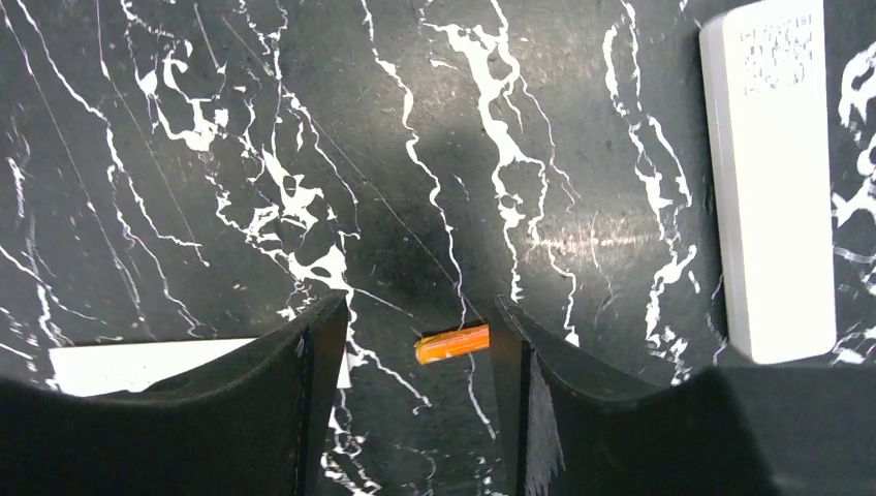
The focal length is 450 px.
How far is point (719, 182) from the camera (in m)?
0.192
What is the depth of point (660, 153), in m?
0.197
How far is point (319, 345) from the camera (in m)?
0.105
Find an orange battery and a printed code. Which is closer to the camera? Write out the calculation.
Orange battery: pixel (455, 343), depth ≈ 21.4 cm
Printed code: pixel (777, 43), depth ≈ 16.5 cm
Comparison: 16.5 < 21.4
Answer: printed code
